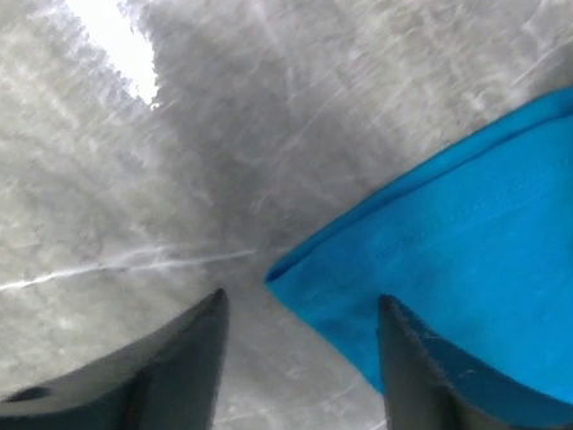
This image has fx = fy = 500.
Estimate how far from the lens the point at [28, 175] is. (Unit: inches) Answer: Approx. 5.3 inches
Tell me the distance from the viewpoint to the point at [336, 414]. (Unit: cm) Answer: Approx. 17.4 centimeters
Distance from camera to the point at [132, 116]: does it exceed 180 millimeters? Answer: No
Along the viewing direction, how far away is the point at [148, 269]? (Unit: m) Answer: Approx. 0.147 meters
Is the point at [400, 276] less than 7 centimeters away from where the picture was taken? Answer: No
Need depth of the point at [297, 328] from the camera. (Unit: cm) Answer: Approx. 15.7 centimeters
